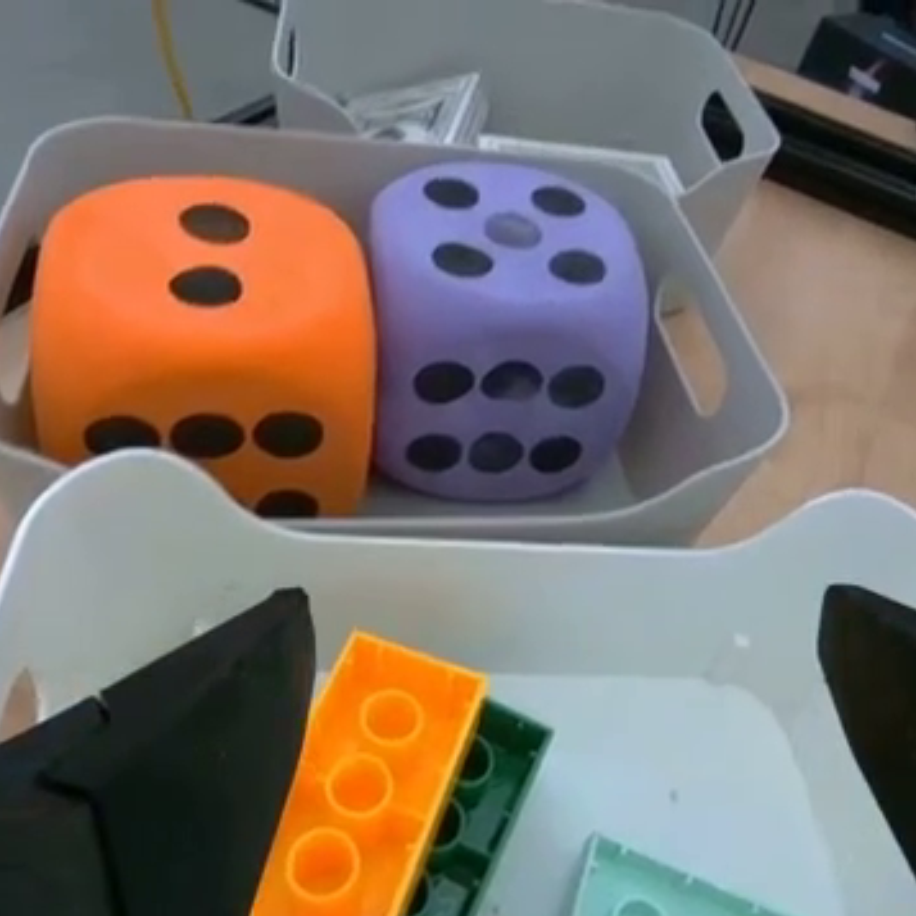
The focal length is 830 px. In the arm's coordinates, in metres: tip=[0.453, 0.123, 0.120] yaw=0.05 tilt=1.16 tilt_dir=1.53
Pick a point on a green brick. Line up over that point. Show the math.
Green brick: at (486, 783)
Where the gripper would land: (449, 877)
Offset right in the picture ≈ 0.007 m
Offset up in the picture ≈ 0.020 m
Picture right, in the arm's axes = (cos(yaw), sin(yaw)) = (cos(0.05), sin(0.05)) = (0.999, 0.050)
Picture up, in the arm's axes = (-sin(yaw), cos(yaw)) = (-0.050, 0.999)
Move = offset right · picture right + offset up · picture up = 0.007 · (0.999, 0.050) + 0.020 · (-0.050, 0.999) = (0.006, 0.020) m
Goal = tip + move = (0.453, 0.123) + (0.006, 0.020) = (0.459, 0.143) m
Length of the move = √(0.006² + 0.020²) = 0.021 m
Lined up to begin with (within 0.02 m)? 0.021 ≥ 0.02, so no
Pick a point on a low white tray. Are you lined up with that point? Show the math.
Low white tray: at (429, 552)
Where the gripper would land: (449, 877)
Offset right in the picture ≈ -0.012 m
Offset up in the picture ≈ 0.059 m
Picture right, in the arm's axes = (cos(yaw), sin(yaw)) = (cos(0.05), sin(0.05)) = (0.999, 0.050)
Picture up, in the arm's axes = (-sin(yaw), cos(yaw)) = (-0.050, 0.999)
Move = offset right · picture right + offset up · picture up = -0.012 · (0.999, 0.050) + 0.059 · (-0.050, 0.999) = (-0.015, 0.058) m
Goal = tip + move = (0.453, 0.123) + (-0.015, 0.058) = (0.438, 0.181) m
Length of the move = √((-0.015)² + 0.058²) = 0.060 m
Lined up (within 0.02 m)? 0.060 ≥ 0.02, so no
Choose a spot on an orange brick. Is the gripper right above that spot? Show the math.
Orange brick: at (365, 765)
Where the gripper would land: (449, 877)
Offset right in the picture ≈ -0.022 m
Offset up in the picture ≈ 0.010 m
Picture right, in the arm's axes = (cos(yaw), sin(yaw)) = (cos(0.05), sin(0.05)) = (0.999, 0.050)
Picture up, in the arm's axes = (-sin(yaw), cos(yaw)) = (-0.050, 0.999)
Move = offset right · picture right + offset up · picture up = -0.022 · (0.999, 0.050) + 0.010 · (-0.050, 0.999) = (-0.022, 0.009) m
Goal = tip + move = (0.453, 0.123) + (-0.022, 0.009) = (0.431, 0.132) m
Length of the move = √((-0.022)² + 0.009²) = 0.024 m
Lined up (within 0.02 m)? 0.024 ≥ 0.02, so no
